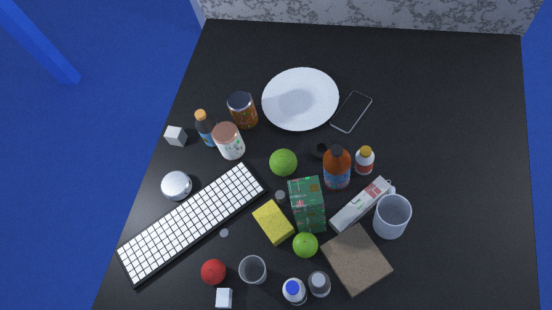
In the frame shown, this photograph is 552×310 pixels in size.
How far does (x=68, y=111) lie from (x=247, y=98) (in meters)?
1.803

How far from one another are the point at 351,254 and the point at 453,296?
248mm

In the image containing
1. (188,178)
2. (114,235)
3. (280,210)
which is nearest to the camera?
(280,210)

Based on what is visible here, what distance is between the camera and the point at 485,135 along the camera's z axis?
3.511 ft

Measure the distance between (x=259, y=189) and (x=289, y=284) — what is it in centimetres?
30.1

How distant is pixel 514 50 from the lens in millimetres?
1184

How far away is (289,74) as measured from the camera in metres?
1.244

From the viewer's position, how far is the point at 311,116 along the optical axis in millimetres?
1174

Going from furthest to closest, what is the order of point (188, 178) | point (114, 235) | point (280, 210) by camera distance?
1. point (114, 235)
2. point (188, 178)
3. point (280, 210)

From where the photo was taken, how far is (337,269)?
93.4 centimetres

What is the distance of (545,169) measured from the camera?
6.002 ft

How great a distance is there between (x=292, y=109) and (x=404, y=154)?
1.167ft

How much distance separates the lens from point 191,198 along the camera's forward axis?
1.089 metres

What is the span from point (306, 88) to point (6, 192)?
6.411ft

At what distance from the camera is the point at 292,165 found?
1.050 m

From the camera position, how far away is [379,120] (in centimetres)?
113.8

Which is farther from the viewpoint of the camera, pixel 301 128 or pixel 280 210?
pixel 301 128

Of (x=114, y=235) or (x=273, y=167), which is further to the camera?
(x=114, y=235)

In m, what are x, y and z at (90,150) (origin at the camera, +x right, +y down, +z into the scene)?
(-1.086, -0.027, 2.260)

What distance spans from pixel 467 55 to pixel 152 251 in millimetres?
1098

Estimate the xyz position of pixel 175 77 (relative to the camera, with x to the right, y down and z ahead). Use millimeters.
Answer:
(-629, -489, 2427)

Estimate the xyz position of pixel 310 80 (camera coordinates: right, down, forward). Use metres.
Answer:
(0.109, -0.237, 1.232)
